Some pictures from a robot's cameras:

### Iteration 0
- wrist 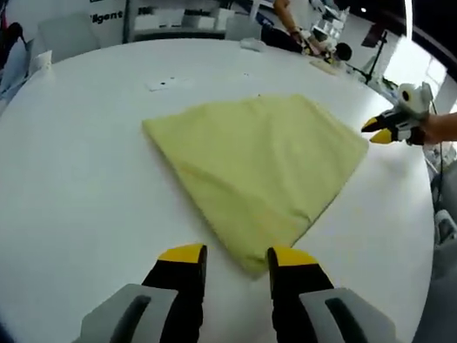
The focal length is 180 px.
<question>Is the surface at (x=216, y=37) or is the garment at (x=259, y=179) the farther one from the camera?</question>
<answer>The surface at (x=216, y=37).</answer>

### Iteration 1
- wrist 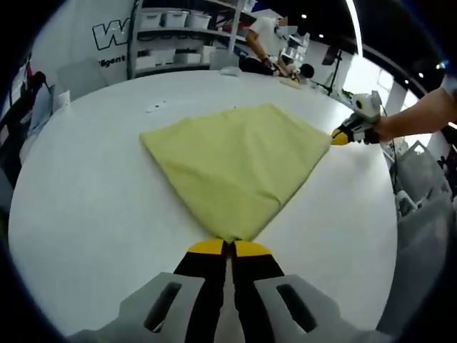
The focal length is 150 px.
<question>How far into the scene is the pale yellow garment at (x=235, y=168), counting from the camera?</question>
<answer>17.2 cm.</answer>
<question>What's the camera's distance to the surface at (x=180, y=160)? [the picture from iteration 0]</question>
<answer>18.1 cm.</answer>
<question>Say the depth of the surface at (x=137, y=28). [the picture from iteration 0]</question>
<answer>122.1 cm.</answer>
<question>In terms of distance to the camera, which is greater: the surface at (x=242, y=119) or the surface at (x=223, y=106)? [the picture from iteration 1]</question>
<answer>The surface at (x=223, y=106).</answer>
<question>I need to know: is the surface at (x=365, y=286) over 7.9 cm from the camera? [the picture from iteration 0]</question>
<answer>Yes.</answer>
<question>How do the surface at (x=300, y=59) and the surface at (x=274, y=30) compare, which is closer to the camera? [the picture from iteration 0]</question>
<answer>The surface at (x=300, y=59).</answer>
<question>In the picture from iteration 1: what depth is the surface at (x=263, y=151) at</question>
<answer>20.5 cm.</answer>
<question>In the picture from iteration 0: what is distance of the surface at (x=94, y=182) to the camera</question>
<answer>15.0 cm.</answer>
